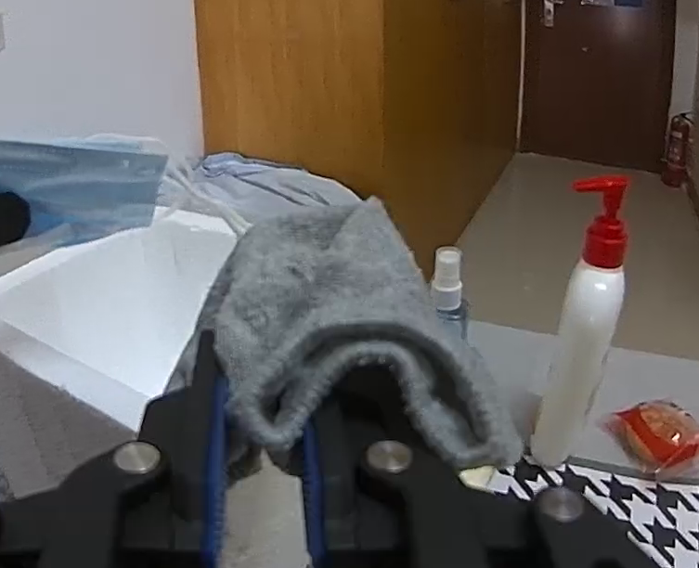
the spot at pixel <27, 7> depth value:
0.98 meters.
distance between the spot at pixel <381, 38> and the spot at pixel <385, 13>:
0.07 meters.
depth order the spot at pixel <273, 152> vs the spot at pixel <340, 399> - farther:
The spot at pixel <273, 152>.
